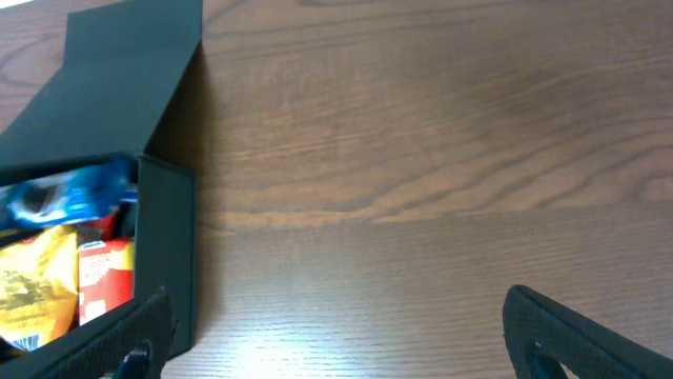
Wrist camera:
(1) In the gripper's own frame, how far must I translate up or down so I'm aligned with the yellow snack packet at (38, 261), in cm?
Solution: down 11.8 cm
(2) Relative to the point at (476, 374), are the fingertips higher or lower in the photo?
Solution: higher
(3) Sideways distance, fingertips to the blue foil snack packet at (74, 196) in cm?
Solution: left 23.8 cm
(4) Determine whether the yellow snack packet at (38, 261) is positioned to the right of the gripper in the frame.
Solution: no
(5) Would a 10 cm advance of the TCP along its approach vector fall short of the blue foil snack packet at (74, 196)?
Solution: yes
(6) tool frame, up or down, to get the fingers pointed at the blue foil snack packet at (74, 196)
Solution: down
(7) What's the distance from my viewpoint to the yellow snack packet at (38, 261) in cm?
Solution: 30.8 cm
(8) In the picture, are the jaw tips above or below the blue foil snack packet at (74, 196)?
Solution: below
